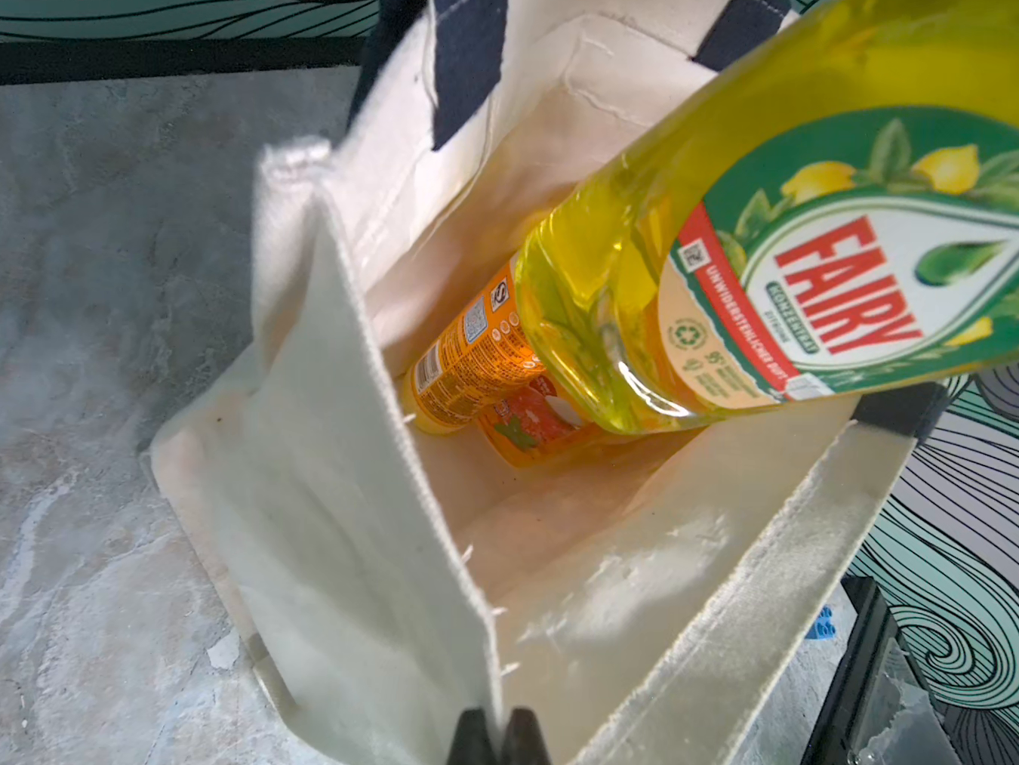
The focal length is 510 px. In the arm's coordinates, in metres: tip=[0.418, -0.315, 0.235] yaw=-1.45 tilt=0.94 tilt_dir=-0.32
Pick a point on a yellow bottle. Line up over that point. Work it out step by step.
Yellow bottle: at (835, 236)
Spot straight below the gripper: (455, 716)
Error right in the picture ≈ 0.060 m
Error up in the picture ≈ 0.094 m
Picture right, in the arm's axes = (cos(yaw), sin(yaw)) = (cos(-1.45), sin(-1.45)) = (0.121, -0.993)
Picture up, in the arm's axes = (-sin(yaw), cos(yaw)) = (0.993, 0.121)
Move = error right * picture right + error up * picture up = 0.060 * (0.121, -0.993) + 0.094 * (0.993, 0.121) = (0.101, -0.048) m
New position = tip + move = (0.418, -0.315) + (0.101, -0.048) = (0.519, -0.363) m
Length of the move = sqrt(0.101^2 + (-0.048)^2) = 0.112 m
Lined up to begin with (within 0.02 m)? 0.112 >= 0.02, so no
